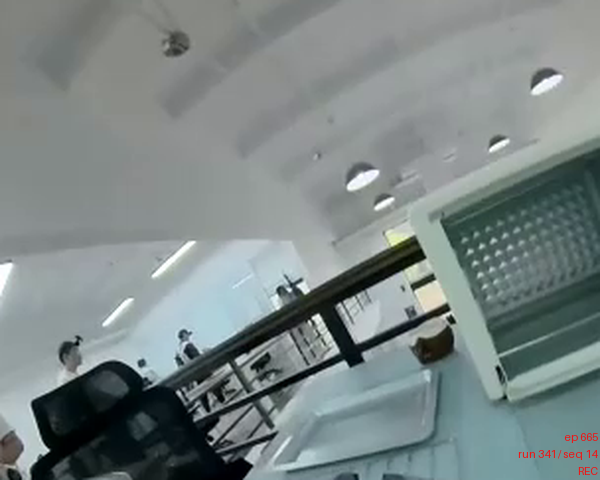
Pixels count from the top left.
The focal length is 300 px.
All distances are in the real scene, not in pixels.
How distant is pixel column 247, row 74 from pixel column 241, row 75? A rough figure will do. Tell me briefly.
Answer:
roughly 7 centimeters
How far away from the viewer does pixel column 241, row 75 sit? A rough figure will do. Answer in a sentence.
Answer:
It's about 356 centimeters away.
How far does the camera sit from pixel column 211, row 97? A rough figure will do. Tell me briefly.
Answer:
367 centimeters, roughly.
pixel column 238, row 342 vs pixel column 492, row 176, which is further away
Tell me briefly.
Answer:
Looks like pixel column 238, row 342.
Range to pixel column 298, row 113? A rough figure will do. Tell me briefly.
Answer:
Maybe 428 centimeters.
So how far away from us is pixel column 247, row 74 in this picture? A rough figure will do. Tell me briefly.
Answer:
Roughly 357 centimeters from the viewpoint.
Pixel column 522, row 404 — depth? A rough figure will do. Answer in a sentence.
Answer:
The camera is 26 centimeters from pixel column 522, row 404.
